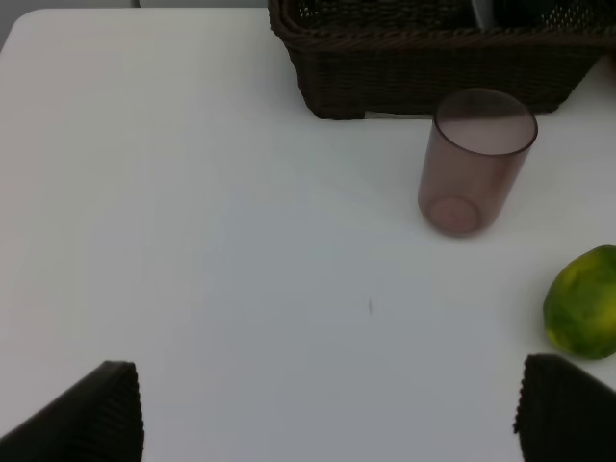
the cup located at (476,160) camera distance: 36.9 cm
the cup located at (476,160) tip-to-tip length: 10.8 cm
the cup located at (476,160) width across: 6.4 cm
